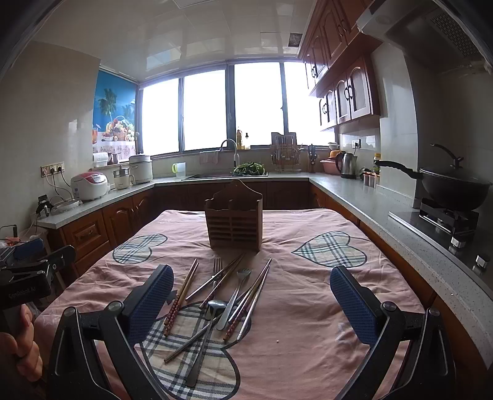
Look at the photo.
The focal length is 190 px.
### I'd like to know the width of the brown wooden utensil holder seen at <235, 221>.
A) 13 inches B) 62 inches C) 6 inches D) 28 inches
C) 6 inches

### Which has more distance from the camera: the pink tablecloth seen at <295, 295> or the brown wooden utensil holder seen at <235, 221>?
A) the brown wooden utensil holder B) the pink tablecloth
A) the brown wooden utensil holder

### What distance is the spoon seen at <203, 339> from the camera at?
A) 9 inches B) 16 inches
A) 9 inches

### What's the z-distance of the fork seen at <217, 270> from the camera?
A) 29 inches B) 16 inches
B) 16 inches

